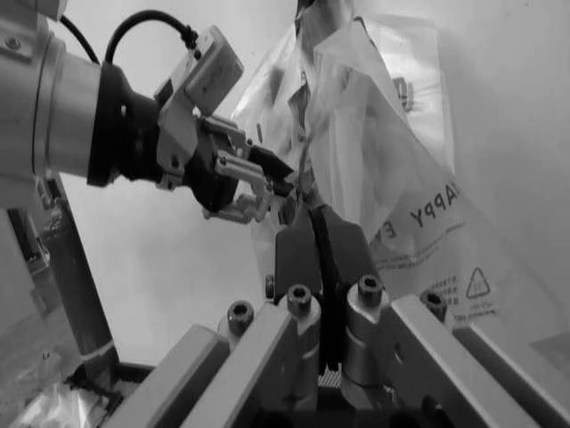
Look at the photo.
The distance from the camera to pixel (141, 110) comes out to 203 millimetres.
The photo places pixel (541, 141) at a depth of 363 millimetres.
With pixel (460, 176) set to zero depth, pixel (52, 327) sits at 1014 millimetres.
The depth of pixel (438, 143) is 344 millimetres.
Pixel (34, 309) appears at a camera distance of 1686 millimetres.
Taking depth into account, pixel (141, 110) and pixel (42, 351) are 1447 millimetres apart.
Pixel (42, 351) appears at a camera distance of 1215 millimetres.
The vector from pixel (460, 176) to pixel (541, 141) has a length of 94 millimetres.
